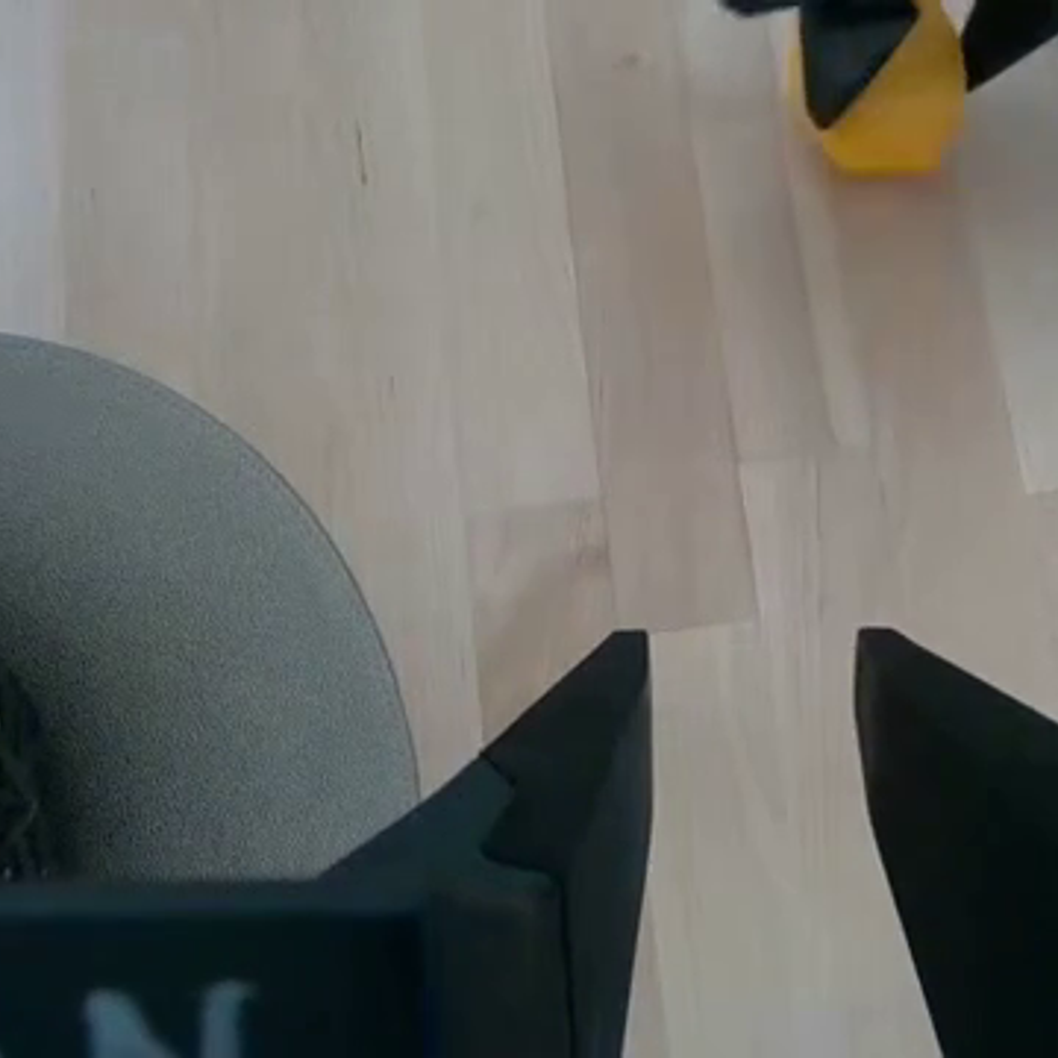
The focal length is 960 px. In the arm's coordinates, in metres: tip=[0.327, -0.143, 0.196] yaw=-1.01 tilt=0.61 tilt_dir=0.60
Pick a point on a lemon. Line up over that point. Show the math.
Lemon: pixel (886, 110)
Spot straight below the gripper: (709, 742)
Gap right in the picture ≈ 0.059 m
Gap up in the picture ≈ 0.199 m
Picture right, in the arm's axes = (cos(yaw), sin(yaw)) = (cos(-1.01), sin(-1.01)) = (0.532, -0.847)
Picture up, in the arm's axes = (-sin(yaw), cos(yaw)) = (0.847, 0.532)
Move = gap right × picture right + gap up × picture up = 0.059 × (0.532, -0.847) + 0.199 × (0.847, 0.532) = (0.200, 0.056) m
Target = tip + move = (0.327, -0.143) + (0.200, 0.056) = (0.527, -0.087) m
Length of the move = √(0.200² + 0.056²) = 0.208 m
Lined up already (within 0.02 m)? 0.208 ≥ 0.02, so no
